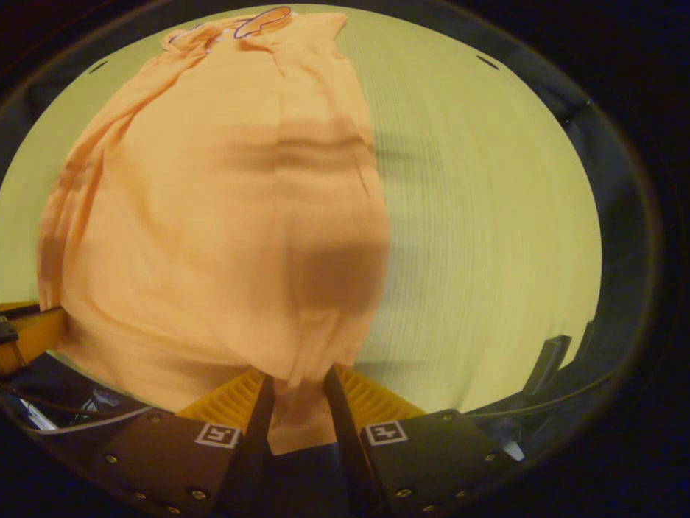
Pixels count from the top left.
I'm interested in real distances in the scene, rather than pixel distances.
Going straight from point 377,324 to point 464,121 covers 0.22 m.
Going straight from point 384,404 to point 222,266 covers 0.12 m.
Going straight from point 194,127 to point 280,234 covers 0.12 m.
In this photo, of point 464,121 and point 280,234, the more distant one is point 464,121.
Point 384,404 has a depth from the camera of 0.08 m.
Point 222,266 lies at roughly 0.12 m from the camera.
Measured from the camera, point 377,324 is 0.14 m away.
